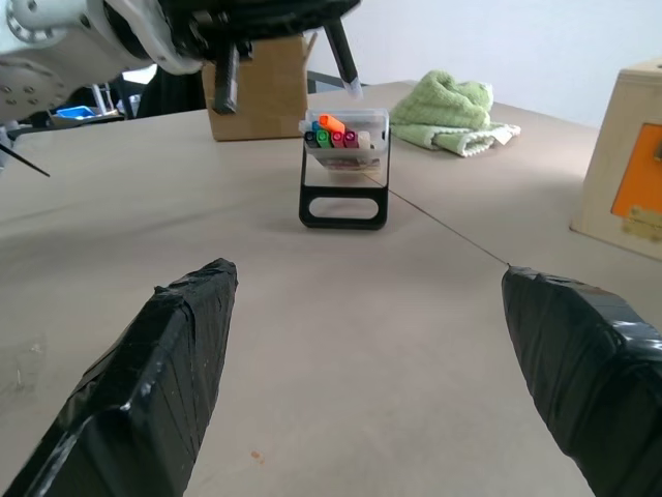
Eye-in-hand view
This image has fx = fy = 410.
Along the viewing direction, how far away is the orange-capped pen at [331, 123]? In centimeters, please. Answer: About 32.2 cm.
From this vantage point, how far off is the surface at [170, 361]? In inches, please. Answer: Looks like 2.4 in.
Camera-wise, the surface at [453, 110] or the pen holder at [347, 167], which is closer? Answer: Pretty sure it's the pen holder at [347, 167].
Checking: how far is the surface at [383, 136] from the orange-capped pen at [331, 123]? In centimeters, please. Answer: ~4.4 cm
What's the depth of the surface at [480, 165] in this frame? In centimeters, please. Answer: Estimated at 46.9 cm.
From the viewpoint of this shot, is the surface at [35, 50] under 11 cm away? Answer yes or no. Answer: no
